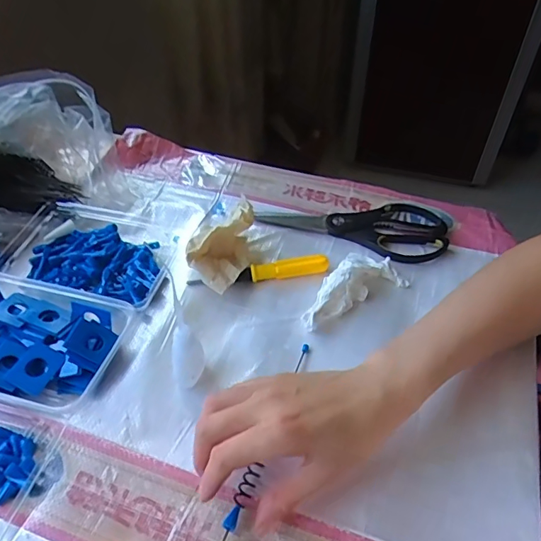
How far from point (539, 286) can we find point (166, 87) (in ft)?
4.567

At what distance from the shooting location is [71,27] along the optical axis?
4.330ft

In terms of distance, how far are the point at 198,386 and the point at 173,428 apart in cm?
4.1

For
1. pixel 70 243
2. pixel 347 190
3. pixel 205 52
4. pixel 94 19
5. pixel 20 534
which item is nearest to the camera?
pixel 20 534

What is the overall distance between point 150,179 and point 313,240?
24.1cm

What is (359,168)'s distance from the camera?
2216 mm

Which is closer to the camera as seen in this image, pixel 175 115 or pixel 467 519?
pixel 467 519

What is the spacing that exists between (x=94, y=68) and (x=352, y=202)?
3.861ft

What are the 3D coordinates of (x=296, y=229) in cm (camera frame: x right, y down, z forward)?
(3.0, -4.8, 55.1)

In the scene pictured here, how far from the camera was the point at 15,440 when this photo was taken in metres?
0.372

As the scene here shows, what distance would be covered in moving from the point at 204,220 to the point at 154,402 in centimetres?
23.5

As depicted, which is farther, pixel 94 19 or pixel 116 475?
pixel 94 19

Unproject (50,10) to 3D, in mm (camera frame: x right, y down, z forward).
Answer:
(-592, -700, 1277)

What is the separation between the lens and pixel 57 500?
1.144ft

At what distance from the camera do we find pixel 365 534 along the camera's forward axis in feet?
1.078

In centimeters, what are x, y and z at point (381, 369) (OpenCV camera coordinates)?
(8.2, 7.3, 35.0)

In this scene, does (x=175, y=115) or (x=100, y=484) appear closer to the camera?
(x=100, y=484)

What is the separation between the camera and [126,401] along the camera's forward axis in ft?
1.322

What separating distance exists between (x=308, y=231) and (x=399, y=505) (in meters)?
0.301

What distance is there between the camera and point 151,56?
1410 mm

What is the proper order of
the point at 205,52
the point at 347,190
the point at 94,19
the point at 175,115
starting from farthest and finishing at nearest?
the point at 175,115 → the point at 205,52 → the point at 94,19 → the point at 347,190

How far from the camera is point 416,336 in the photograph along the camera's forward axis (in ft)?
1.213

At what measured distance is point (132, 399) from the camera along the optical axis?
40.3 centimetres
